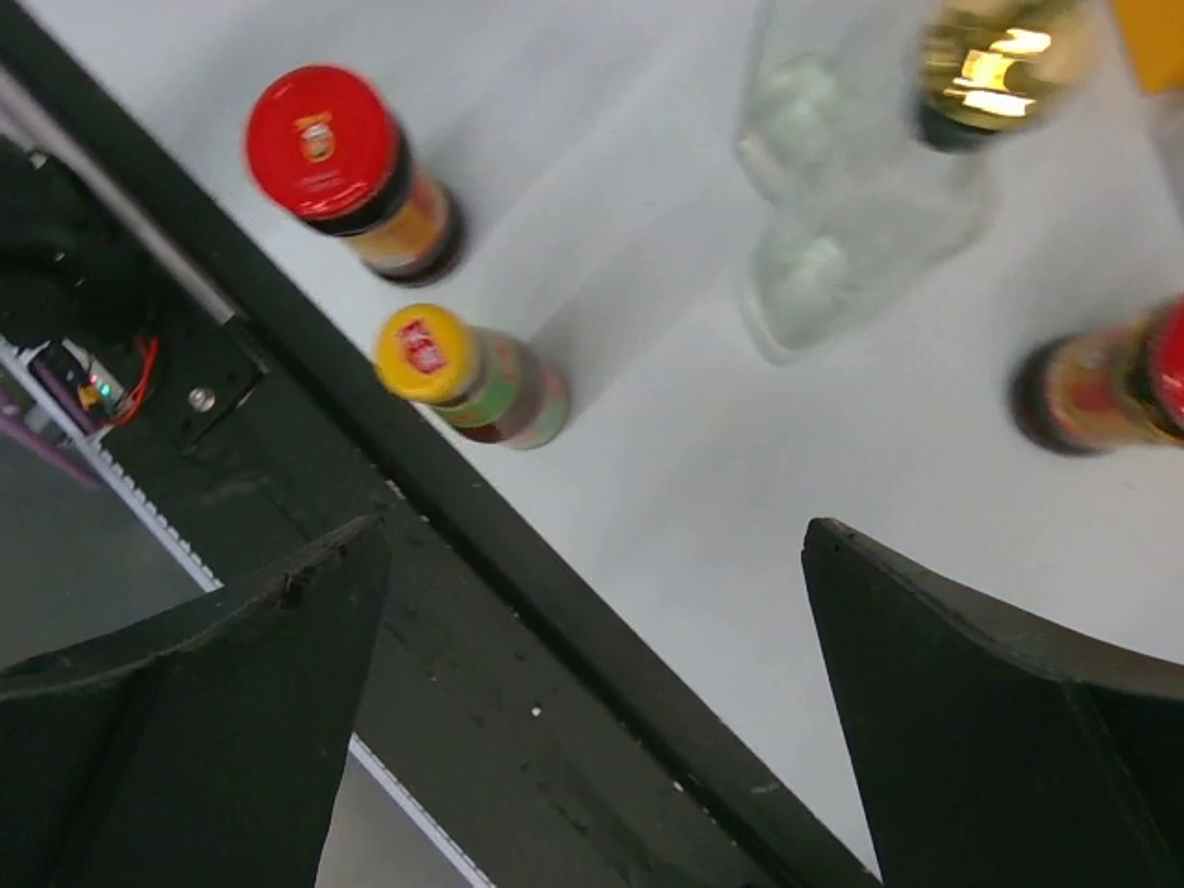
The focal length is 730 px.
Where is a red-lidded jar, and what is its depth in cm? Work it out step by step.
Pixel: (330, 156)
Opposite edges: (302, 219), (407, 144)
Size in the image = √((407 − 302)² + (219 − 144)²) = 129 px
Actual size ≈ 5.6 cm
Distance = focal length × actual size / size in the image = 730 × 5.6 / 129 = 31.7 cm
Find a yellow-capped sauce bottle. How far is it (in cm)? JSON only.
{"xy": [483, 380], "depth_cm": 26.0}
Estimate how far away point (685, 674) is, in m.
0.411
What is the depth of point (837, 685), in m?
0.131
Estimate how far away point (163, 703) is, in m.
0.074
